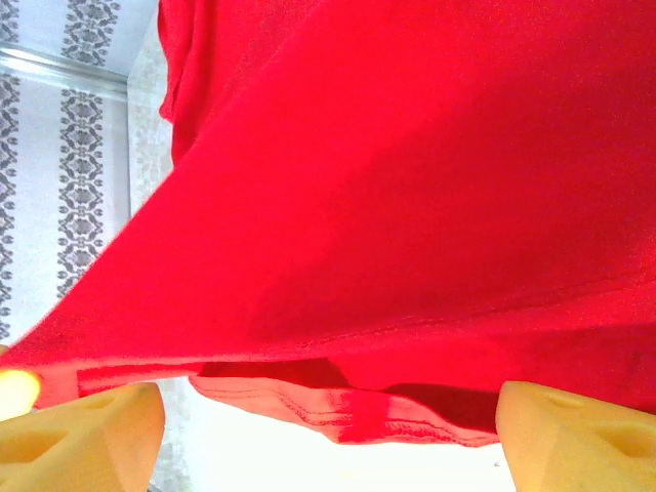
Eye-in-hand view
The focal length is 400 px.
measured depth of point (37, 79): 744 millimeters
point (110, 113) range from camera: 815 millimeters
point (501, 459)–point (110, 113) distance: 908 millimeters
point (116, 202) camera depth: 780 millimeters
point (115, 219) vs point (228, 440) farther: point (115, 219)
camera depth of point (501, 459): 164 millimeters
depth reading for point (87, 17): 676 millimeters
